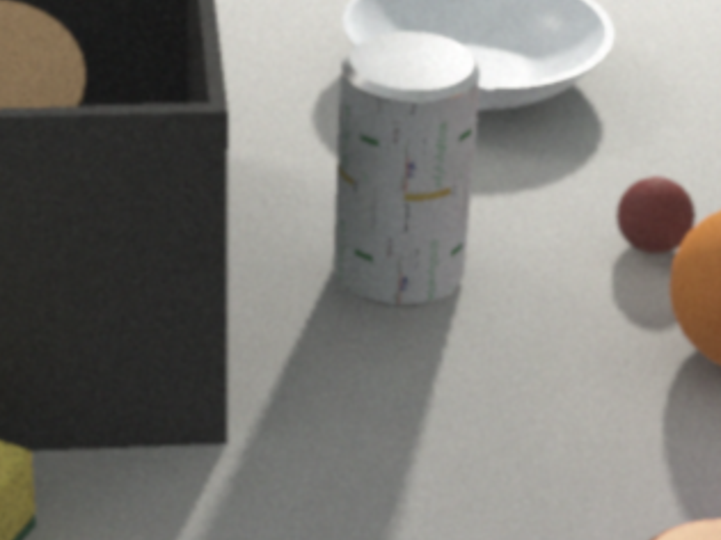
Tell me the distance between the camera and the can located at <403, 168>.
A. 1.793 m B. 0.908 m C. 3.543 m
B.
How far from the camera would you say the ball located at <655, 216> is?
A. 0.542 m B. 0.979 m C. 0.300 m
B.
what is distance between the can located at <403, 168> and the ball located at <655, 216>
A. 0.090 m B. 0.148 m
B.
How far from the camera would you say the spot at pixel <56, 392> is?
A. 0.837 m B. 0.509 m
A.
How far does the spot at pixel <136, 419> lie from the point of view of this shot?
A. 0.850 m B. 0.397 m
A.
Depth comparison between the spot at pixel <321, 390> and the spot at pixel <630, 124>: which is farther?
A. the spot at pixel <630, 124> B. the spot at pixel <321, 390>
A.
What is the distance between the camera and the spot at pixel <708, 255>?
A. 2.594 m B. 1.520 m C. 0.890 m D. 4.427 m
C.
What's the range from the camera to the spot at pixel <111, 81>?
A. 1.671 m B. 1.038 m C. 2.690 m
B.
